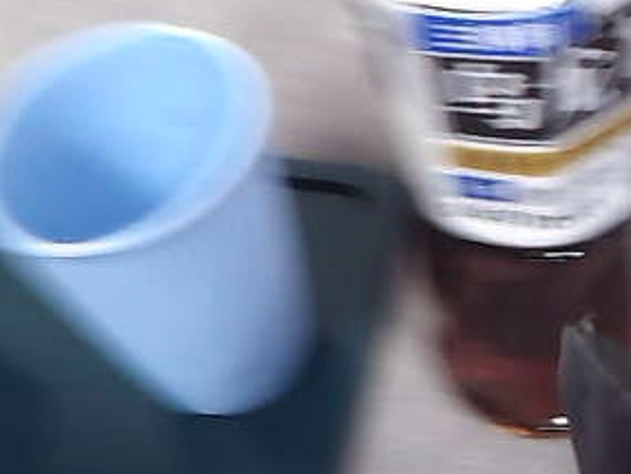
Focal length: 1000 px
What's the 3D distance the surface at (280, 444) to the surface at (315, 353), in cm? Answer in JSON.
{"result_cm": 3.3}

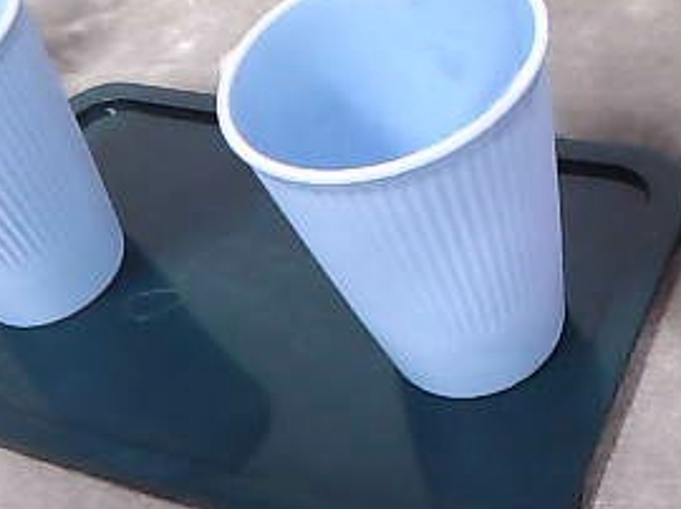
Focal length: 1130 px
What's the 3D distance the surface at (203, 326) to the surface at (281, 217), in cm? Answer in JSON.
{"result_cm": 5.1}

